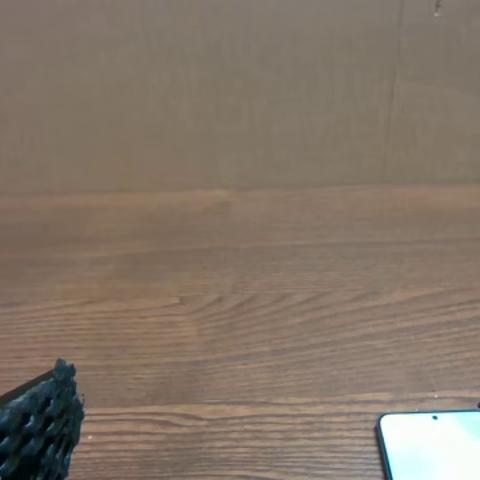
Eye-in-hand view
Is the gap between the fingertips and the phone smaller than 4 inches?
No
